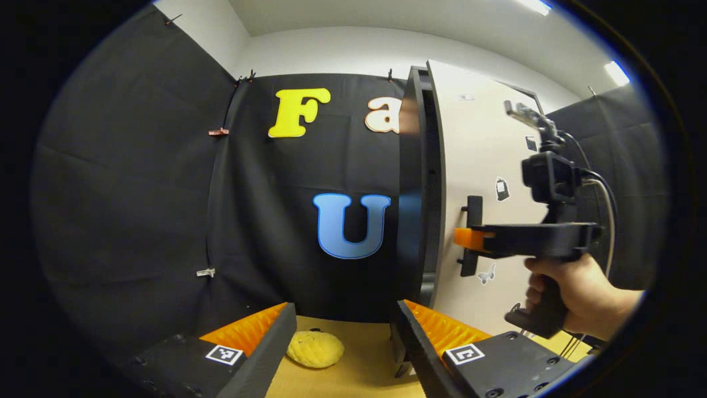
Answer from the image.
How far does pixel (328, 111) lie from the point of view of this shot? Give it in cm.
95.1
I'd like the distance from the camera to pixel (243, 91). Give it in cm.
86.7
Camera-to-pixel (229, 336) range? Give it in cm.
7.8
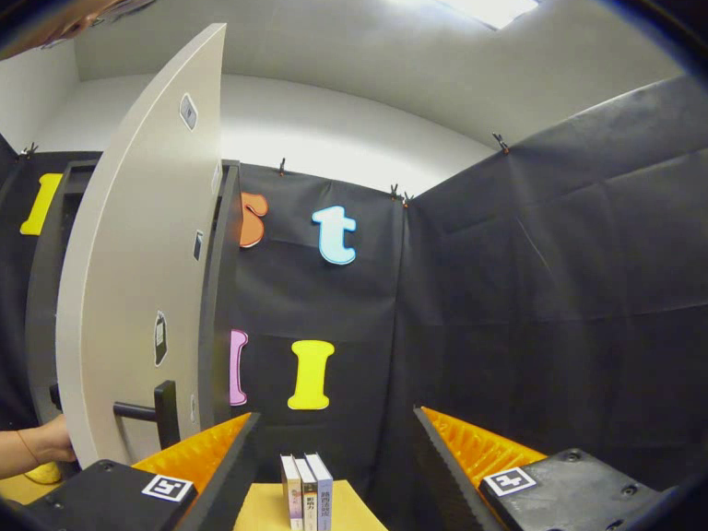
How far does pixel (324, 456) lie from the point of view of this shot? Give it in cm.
101.1
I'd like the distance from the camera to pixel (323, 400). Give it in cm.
107.9
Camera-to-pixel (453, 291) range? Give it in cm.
108.5
